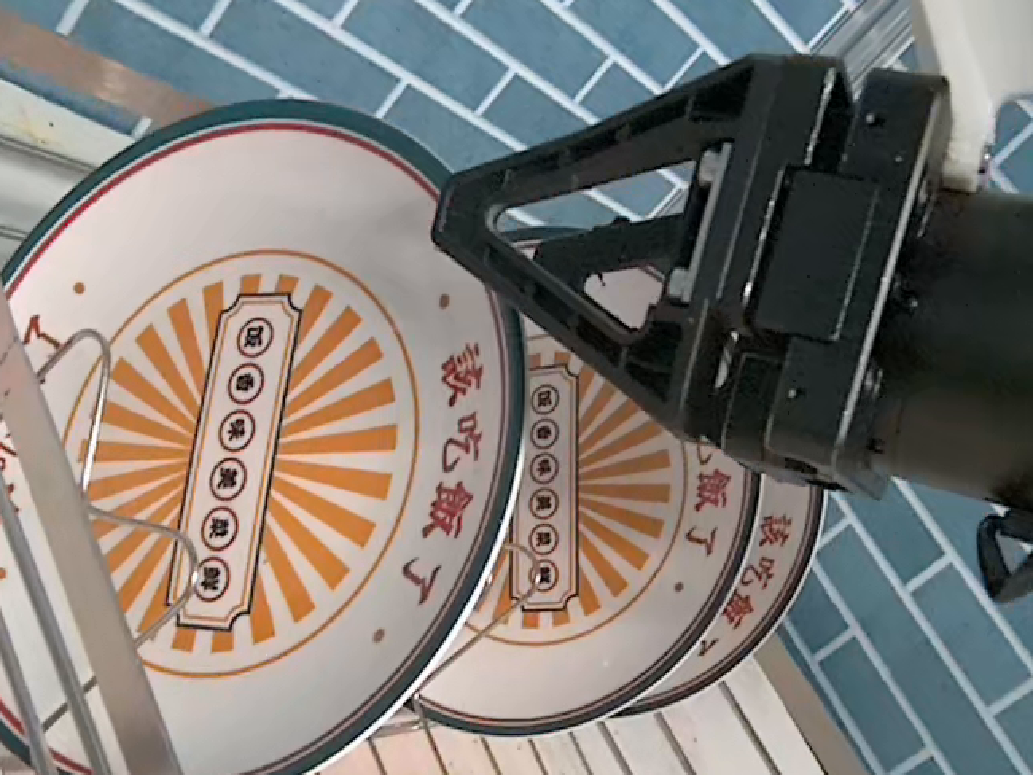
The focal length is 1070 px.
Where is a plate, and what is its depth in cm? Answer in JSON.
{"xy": [292, 419], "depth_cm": 28.7}
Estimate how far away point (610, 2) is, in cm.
66.9
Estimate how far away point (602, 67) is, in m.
0.710
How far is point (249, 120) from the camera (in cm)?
30.0
